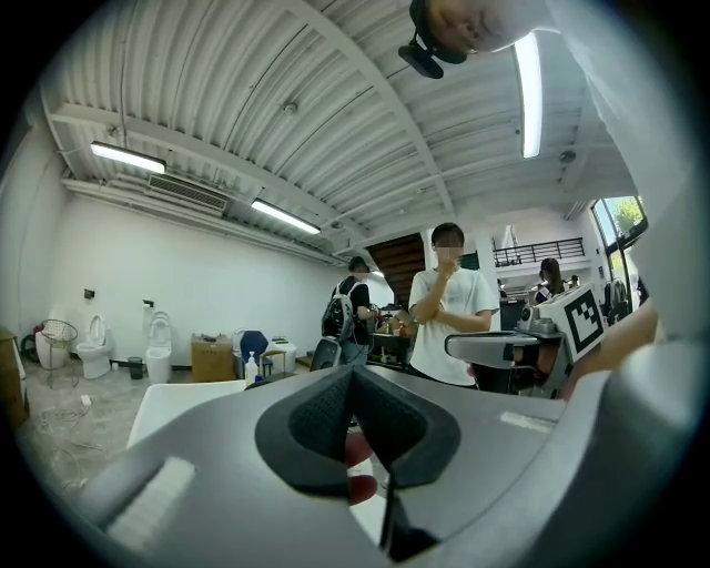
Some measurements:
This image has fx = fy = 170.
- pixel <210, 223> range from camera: 7.3 ft
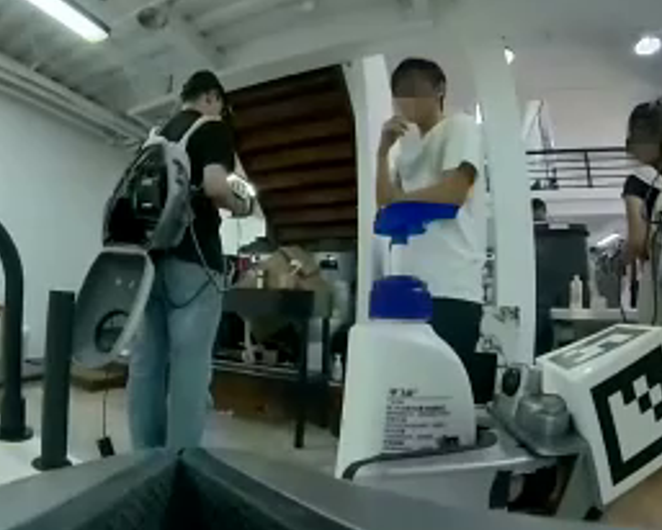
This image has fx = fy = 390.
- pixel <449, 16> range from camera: 8.2 ft
